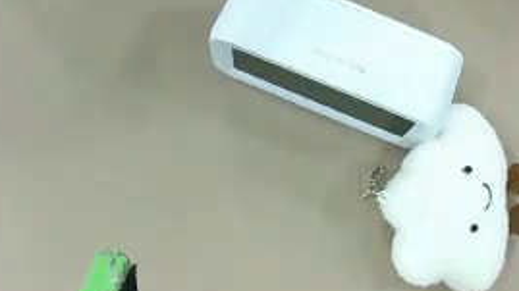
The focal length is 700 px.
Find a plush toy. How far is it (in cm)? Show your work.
Pixel: (446, 199)
Endpoints: (398, 273), (505, 161)
Apparent span = √((505 - 398)² + (273 - 161)²) = 155 px
Real span ≈ 8.9 cm
Depth = focal length · real span / apparent span = 700 · 8.9 / 155 = 40.2 cm
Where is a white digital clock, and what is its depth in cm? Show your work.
Pixel: (292, 39)
Endpoints: (221, 11), (450, 104)
Apparent span = √((450 - 221)² + (104 - 11)²) = 247 px
Real span ≈ 13.3 cm
Depth = focal length · real span / apparent span = 700 · 13.3 / 247 = 37.7 cm
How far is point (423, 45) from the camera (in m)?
0.374
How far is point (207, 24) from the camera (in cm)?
43.9
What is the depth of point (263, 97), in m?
0.429
